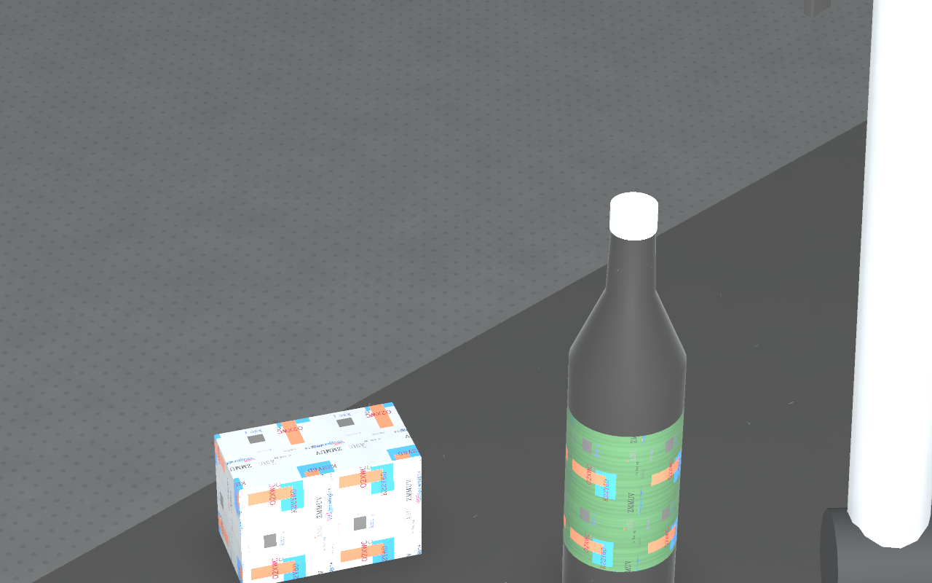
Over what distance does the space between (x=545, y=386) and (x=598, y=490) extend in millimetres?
287

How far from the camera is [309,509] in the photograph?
1.978 meters

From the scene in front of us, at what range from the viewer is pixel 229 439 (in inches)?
78.68

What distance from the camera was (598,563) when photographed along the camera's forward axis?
6.404 ft

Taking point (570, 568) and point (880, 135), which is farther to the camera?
point (570, 568)

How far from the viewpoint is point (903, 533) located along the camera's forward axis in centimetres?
180.8

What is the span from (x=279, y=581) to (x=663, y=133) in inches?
82.70

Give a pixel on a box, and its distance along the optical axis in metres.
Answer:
(319, 494), 1.974 metres

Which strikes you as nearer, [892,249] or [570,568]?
[892,249]

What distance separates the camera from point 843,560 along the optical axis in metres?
1.809

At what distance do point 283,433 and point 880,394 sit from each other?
1.440ft

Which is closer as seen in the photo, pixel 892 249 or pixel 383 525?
pixel 892 249

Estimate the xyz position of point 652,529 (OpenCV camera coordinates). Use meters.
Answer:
(0.122, 0.156, 1.938)

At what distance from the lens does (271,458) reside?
1.981 m

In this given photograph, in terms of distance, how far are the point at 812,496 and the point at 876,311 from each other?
0.355 meters

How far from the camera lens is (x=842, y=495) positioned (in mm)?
2090

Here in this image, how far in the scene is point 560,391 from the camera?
219.4 cm

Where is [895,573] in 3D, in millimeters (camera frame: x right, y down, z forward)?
(263, 173, 1810)
